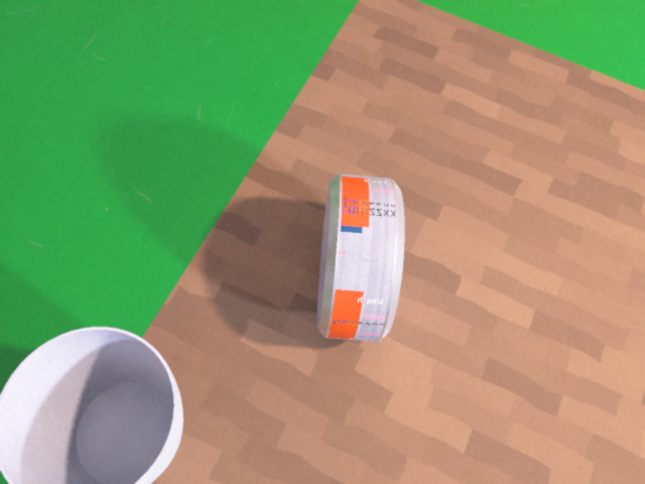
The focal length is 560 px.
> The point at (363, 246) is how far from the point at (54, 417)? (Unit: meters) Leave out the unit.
0.168
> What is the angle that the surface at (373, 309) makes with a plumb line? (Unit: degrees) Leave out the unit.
34
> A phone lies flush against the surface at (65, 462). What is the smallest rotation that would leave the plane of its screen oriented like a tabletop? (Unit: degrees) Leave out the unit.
79
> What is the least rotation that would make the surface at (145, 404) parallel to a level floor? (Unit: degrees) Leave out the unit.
0
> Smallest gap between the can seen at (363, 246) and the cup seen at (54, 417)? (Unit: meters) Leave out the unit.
0.072
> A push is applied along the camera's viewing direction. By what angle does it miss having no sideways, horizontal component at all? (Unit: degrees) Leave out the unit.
25
